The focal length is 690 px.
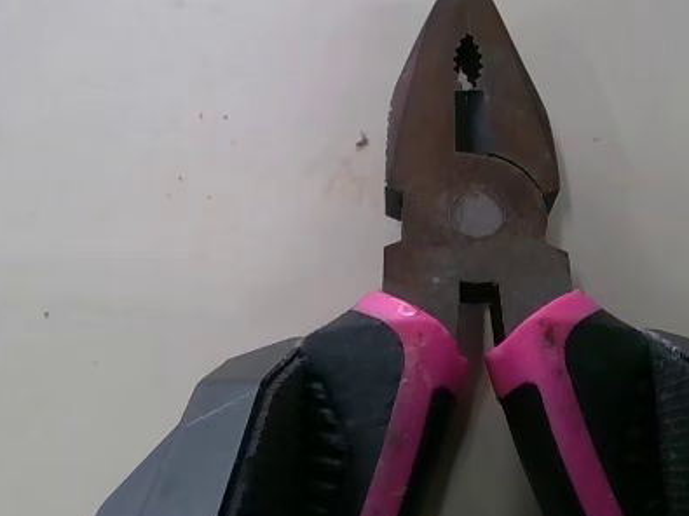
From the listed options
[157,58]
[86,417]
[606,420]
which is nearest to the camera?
[606,420]

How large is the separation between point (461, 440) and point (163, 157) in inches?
2.67

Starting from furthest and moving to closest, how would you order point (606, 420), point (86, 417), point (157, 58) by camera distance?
point (157, 58)
point (86, 417)
point (606, 420)

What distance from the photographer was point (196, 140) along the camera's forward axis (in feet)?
0.40

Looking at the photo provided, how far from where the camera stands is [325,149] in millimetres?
122

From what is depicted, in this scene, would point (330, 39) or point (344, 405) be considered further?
point (330, 39)

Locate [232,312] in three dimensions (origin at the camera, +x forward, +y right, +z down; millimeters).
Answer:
(109, -17, 9)

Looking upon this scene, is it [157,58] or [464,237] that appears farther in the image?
[157,58]

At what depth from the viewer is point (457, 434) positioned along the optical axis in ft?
0.33

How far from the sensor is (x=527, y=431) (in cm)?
8.0

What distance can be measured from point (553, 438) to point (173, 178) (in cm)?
7.5

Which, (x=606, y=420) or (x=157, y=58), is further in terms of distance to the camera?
(x=157, y=58)

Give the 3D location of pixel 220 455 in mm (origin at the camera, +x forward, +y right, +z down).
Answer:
(63, -11, 18)

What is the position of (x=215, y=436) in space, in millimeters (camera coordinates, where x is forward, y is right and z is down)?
(65, -12, 17)

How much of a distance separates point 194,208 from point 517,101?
5.4cm

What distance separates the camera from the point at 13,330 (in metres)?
0.11

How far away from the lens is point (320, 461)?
76mm

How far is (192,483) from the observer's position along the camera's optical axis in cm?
6.1

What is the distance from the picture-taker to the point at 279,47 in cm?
13.0

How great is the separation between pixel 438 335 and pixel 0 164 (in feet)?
0.27

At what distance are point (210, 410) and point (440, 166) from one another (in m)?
0.05

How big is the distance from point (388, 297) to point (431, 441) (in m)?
0.02

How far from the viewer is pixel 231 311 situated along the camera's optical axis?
109 millimetres
